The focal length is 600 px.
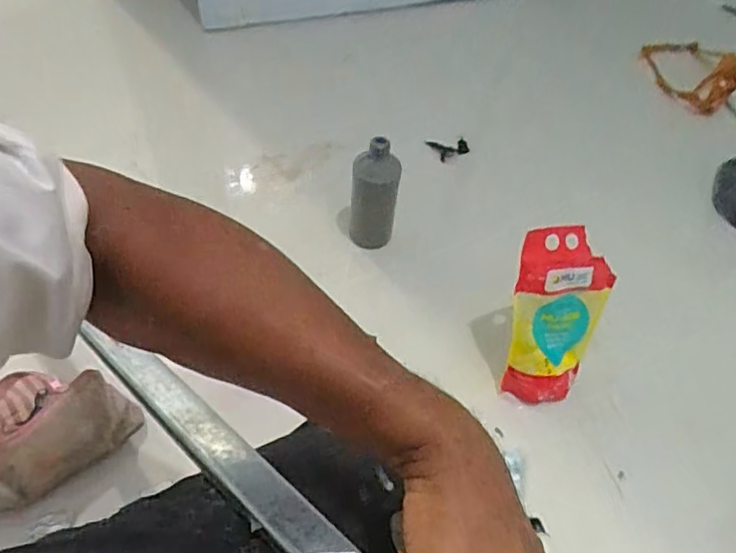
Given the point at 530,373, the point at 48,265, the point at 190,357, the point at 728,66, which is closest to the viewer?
the point at 48,265

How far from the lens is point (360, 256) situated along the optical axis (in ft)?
3.383

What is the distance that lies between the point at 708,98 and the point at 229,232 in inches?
52.25

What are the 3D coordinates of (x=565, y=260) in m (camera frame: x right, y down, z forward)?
(0.253, -0.021, 0.774)

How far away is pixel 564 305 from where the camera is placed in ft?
2.661

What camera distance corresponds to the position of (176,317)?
0.321 metres

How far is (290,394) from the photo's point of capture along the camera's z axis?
33.6cm

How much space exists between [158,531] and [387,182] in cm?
66.3

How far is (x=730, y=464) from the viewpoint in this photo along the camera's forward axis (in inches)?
35.76

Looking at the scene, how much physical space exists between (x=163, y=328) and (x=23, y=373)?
52.3cm

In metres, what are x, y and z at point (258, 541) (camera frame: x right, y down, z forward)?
(-0.070, 0.169, 0.384)

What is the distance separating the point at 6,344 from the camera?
0.852 ft

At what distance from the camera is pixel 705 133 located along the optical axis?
130.2 cm

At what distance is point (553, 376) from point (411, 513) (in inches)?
22.99

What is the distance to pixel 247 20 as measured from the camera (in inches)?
59.30

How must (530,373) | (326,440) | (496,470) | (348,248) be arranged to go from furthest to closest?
(348,248) → (530,373) → (326,440) → (496,470)

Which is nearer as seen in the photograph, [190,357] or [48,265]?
[48,265]

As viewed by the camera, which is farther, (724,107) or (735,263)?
(724,107)

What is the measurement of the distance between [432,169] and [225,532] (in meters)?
0.920

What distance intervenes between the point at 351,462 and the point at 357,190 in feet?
2.033

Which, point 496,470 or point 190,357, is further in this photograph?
point 190,357

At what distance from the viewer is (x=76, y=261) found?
11.14 inches

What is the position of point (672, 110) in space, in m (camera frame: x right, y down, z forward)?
(0.660, -0.358, 1.305)
